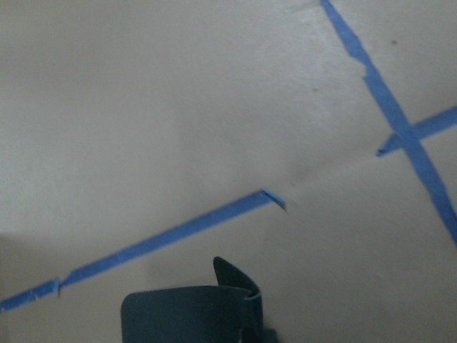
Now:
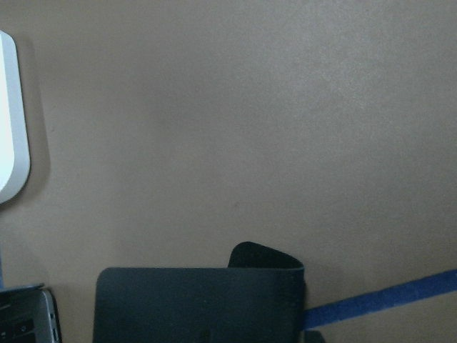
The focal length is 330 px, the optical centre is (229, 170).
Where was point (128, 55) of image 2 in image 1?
[58, 53]
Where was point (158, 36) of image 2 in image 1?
[80, 36]
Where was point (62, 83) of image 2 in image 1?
[13, 81]
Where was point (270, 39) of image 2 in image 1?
[155, 27]
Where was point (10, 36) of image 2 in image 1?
out of view
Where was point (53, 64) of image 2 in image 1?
[7, 68]
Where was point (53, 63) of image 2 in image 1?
[7, 67]
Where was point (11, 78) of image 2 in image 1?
out of view
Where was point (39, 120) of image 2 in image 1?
out of view
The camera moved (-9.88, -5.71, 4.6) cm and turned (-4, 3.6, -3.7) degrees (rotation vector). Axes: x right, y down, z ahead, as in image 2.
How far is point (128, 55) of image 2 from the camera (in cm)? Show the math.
In image 1: (58, 53)
Lens distortion: small
Without the rotation = (58, 53) rotated by (4, -3.6, 3.7) degrees = (34, 9)
Disparity in x = 34 − 128 = -94 px
Pixels from centre = 34 − 229 = -195 px
Depth = (focal length × move right − pixels from centre × move ahead) ÷ disparity = (330 × (-9.88) − (-195) × 4.6) ÷ (-94) = (-3260.4 − (-897)) ÷ (-94) = -2363.4 ÷ (-94) = 25.1 cm
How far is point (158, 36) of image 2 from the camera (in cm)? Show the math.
In image 1: (80, 36)
Lens distortion: small
Without the rotation = (80, 36) rotated by (4, -3.6, 3.7) degrees = (59, -7)
Disparity in x = 59 − 158 = -99 px
Pixels from centre = 59 − 229 = -170 px
Depth = (focal length × move right − pixels from centre × move ahead) ÷ disparity = (330 × (-9.88) − (-170) × 4.6) ÷ (-99) = (-3260.4 − (-782)) ÷ (-99) = -2478.4 ÷ (-99) = 25.0 cm
